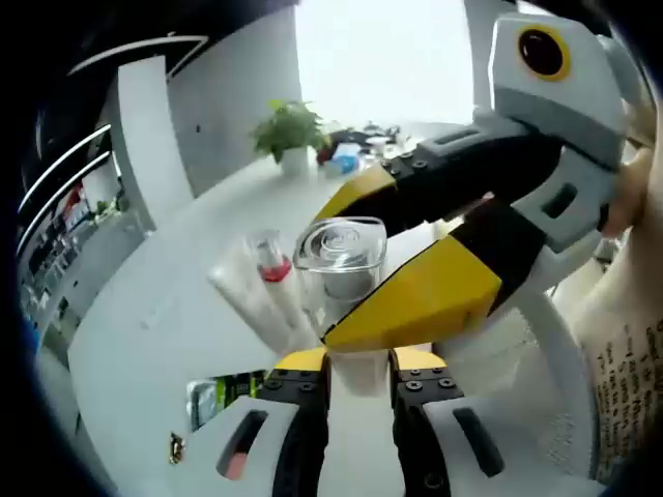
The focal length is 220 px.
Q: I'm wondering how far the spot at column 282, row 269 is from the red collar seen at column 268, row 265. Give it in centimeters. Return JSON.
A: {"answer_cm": 1.7}
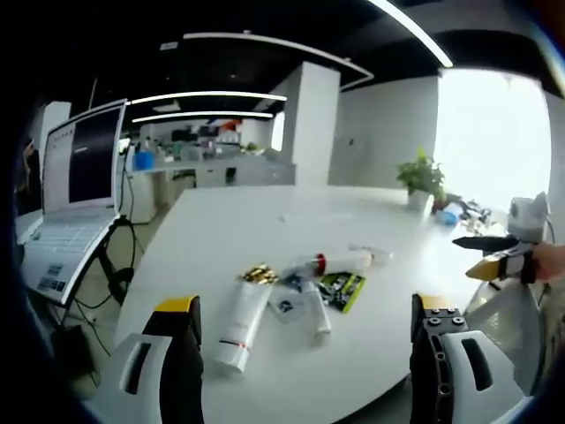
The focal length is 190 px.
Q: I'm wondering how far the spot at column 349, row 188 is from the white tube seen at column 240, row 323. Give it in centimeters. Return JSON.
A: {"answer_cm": 126.9}
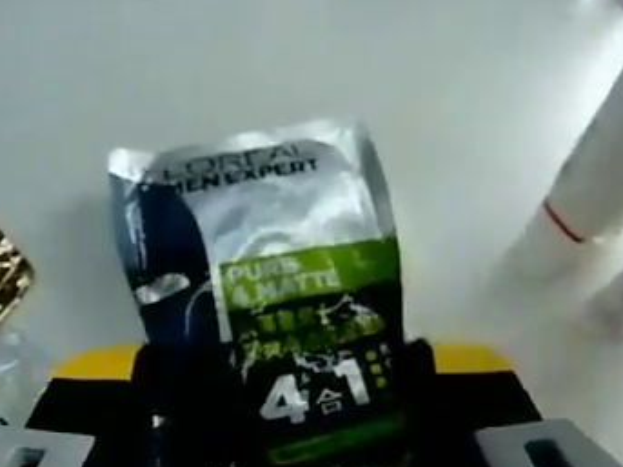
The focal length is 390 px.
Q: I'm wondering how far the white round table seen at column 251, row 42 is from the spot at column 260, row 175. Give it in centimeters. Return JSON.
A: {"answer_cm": 13.3}
